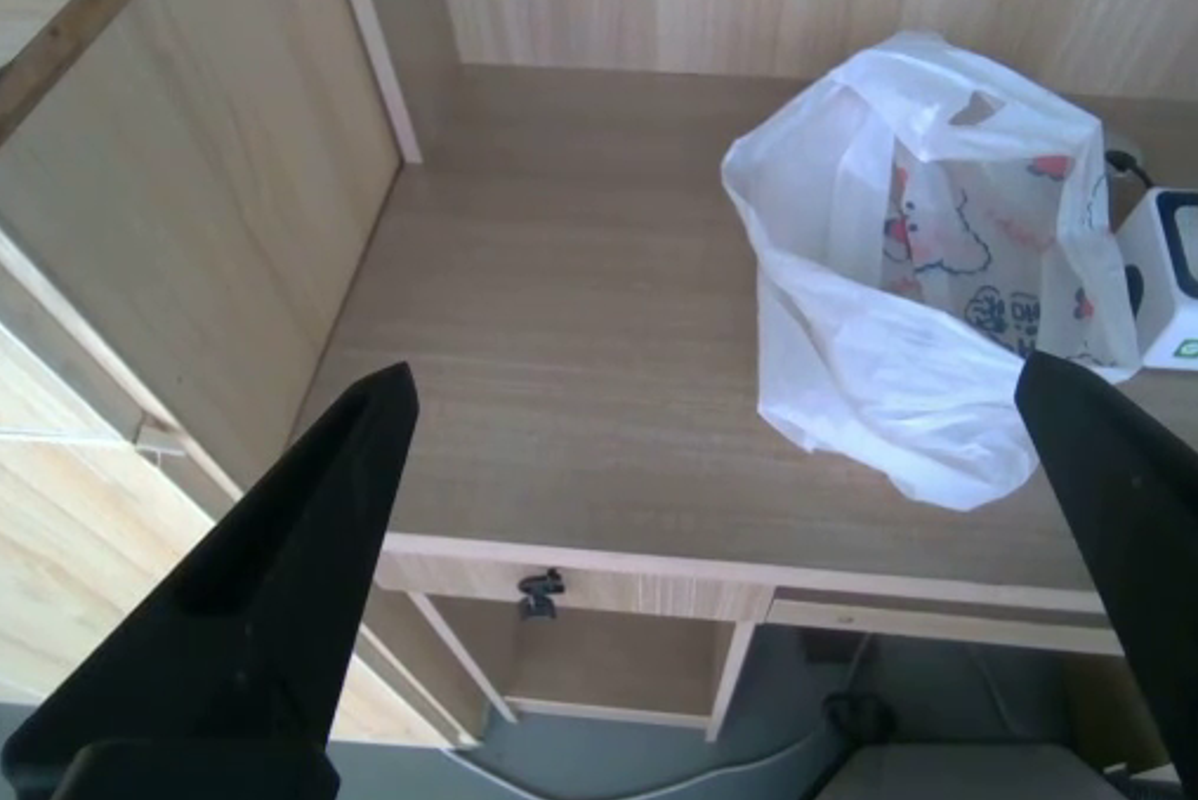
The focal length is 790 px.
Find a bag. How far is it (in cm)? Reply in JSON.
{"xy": [916, 182], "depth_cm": 59.1}
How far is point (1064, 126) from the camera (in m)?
0.522
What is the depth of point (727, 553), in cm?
44.2
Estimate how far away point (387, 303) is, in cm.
54.6
